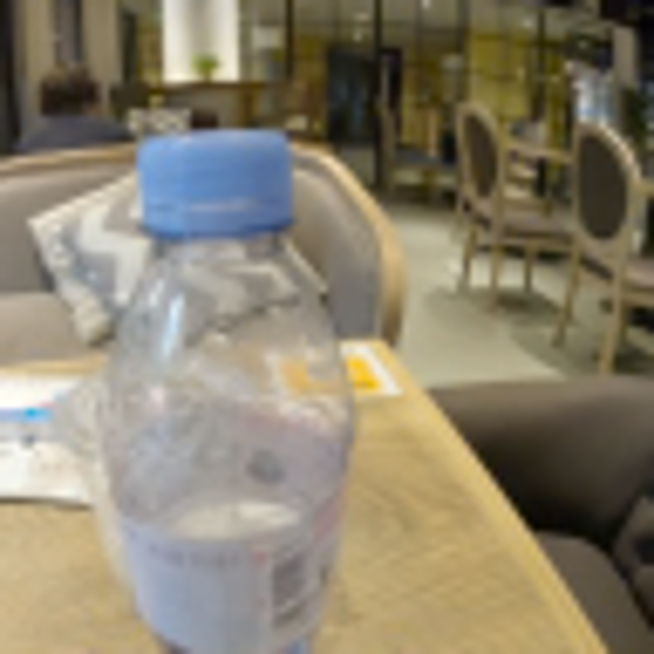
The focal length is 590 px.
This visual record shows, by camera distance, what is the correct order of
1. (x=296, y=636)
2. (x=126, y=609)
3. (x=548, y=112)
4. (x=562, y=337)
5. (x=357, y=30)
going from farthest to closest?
(x=548, y=112), (x=357, y=30), (x=562, y=337), (x=126, y=609), (x=296, y=636)

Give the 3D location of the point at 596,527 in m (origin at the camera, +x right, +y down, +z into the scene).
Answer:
(0.358, 0.241, 0.686)

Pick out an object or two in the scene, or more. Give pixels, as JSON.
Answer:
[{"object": "upright water bottle", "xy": [221, 466]}]

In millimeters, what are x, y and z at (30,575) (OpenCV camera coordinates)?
(-159, 130, 271)

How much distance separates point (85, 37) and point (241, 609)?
6.343 meters

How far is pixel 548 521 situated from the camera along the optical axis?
0.701 metres

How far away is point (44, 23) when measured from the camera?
4.037 meters

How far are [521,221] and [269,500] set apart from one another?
3.006m

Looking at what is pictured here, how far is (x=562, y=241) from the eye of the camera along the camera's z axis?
278.9 centimetres

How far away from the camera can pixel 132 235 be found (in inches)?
44.39

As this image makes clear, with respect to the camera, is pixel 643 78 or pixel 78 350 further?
pixel 643 78

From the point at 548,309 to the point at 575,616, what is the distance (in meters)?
2.936

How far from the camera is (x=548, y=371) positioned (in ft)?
7.500

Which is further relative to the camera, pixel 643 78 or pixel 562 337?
pixel 643 78

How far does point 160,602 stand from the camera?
0.438 ft

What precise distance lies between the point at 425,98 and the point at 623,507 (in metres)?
5.928

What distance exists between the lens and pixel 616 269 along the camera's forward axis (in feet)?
6.746

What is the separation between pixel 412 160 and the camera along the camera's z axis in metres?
5.822
